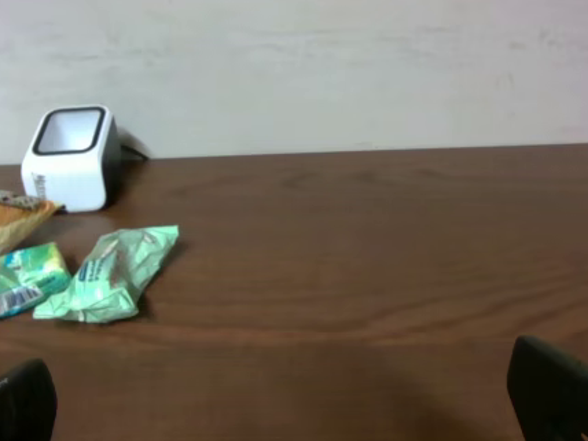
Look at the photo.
the white barcode scanner real width (meters):
0.10
the white barcode scanner camera distance (meters):
0.47
